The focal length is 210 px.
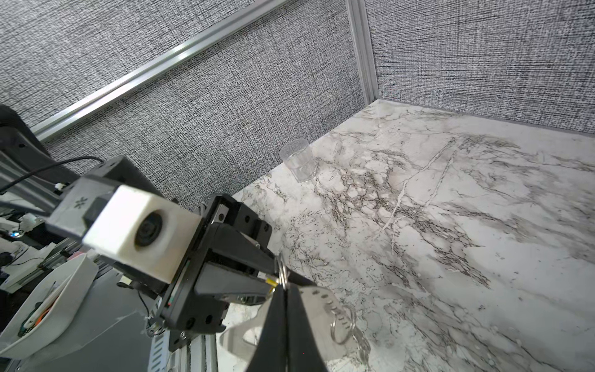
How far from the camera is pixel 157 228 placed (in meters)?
0.119

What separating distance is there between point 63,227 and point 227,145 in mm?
619

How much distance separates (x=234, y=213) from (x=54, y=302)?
0.701m

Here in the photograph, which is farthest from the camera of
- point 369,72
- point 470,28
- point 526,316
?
point 369,72

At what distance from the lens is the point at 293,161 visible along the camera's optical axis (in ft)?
1.803

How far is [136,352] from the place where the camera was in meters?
0.411

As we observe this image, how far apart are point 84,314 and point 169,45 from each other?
27.88 inches

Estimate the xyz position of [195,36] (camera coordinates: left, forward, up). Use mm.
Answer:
(244, 548, 349)

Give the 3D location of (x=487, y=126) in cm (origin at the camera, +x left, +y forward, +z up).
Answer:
(-43.0, 45.0, 10.5)

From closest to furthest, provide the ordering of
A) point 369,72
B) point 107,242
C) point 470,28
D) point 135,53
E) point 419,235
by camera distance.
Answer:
point 107,242 < point 419,235 < point 470,28 < point 135,53 < point 369,72

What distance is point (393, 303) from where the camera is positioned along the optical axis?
0.293 meters

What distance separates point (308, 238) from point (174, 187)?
0.493 meters

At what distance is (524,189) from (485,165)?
0.232 feet

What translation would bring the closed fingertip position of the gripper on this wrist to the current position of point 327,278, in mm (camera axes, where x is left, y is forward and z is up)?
(-67, 263, -111)

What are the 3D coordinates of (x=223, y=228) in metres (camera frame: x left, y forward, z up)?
(0.052, 0.165, -0.037)

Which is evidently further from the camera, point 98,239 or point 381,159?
point 381,159

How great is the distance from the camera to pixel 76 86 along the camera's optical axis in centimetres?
50.9

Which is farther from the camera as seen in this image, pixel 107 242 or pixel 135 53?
pixel 135 53

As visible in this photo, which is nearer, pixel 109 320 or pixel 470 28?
pixel 470 28

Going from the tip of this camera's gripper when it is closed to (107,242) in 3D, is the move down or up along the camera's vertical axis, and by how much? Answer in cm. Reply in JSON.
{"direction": "up", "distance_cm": 2.3}

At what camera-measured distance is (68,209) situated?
10.3 cm

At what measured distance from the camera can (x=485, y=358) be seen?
22.4 cm

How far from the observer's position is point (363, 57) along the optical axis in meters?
0.731

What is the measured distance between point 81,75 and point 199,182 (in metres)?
0.378

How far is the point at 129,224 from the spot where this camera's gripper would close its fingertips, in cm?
8.0

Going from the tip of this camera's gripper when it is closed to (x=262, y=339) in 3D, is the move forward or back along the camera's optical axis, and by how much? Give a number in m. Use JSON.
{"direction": "back", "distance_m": 0.031}

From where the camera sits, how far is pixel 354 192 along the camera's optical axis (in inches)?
18.72
